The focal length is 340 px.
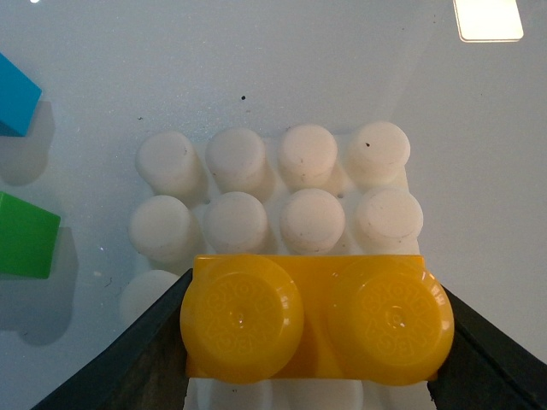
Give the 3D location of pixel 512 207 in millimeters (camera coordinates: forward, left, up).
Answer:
(162, -115, 1)

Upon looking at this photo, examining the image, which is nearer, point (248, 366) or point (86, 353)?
point (248, 366)

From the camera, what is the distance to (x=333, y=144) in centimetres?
14.9

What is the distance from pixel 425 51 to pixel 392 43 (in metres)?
0.019

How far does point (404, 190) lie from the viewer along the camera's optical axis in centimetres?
14.1

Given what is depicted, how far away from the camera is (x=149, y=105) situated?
19.1 cm

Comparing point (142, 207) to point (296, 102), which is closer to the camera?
point (142, 207)

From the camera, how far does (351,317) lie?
0.227 ft

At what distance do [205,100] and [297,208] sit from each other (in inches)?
3.61

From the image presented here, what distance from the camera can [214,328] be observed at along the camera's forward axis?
6.9 centimetres

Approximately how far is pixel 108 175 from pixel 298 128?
0.336 feet

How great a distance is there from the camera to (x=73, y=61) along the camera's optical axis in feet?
0.667

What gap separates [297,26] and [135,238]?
0.155m

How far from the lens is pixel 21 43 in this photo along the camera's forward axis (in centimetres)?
21.0

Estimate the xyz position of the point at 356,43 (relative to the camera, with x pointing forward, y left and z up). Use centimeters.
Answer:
(19.8, -4.9, 9.6)

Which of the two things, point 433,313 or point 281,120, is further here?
point 281,120

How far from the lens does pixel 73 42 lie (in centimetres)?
20.9

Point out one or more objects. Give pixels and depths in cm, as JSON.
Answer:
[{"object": "yellow block", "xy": [312, 320], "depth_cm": 8.0}]
